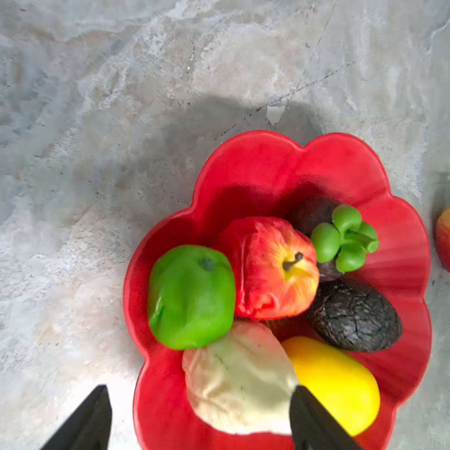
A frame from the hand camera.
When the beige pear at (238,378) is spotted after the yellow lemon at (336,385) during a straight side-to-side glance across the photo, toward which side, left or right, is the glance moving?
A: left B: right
A: left

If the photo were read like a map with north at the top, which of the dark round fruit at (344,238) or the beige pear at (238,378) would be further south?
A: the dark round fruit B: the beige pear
B: the beige pear

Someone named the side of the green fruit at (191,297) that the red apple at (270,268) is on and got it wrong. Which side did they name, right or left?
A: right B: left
B: left

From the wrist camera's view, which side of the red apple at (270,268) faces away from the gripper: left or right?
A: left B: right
B: right

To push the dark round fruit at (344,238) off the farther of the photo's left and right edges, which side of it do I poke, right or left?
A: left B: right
B: right

